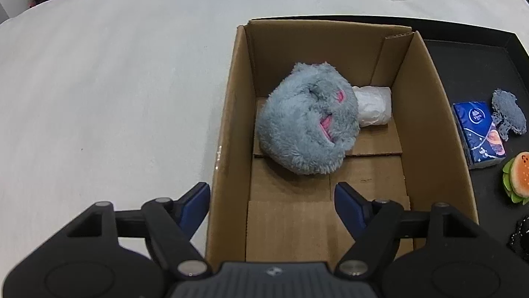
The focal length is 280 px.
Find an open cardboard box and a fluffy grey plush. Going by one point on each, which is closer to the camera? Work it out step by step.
Open cardboard box: at (231, 111), depth ≈ 17.4 cm
Fluffy grey plush: at (308, 120), depth ≈ 19.9 cm
Depths: 17.4 < 19.9
Answer: open cardboard box
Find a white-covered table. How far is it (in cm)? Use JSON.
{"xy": [109, 78], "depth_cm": 35.4}
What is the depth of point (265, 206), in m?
0.23
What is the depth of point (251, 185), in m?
0.24
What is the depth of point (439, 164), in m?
0.17
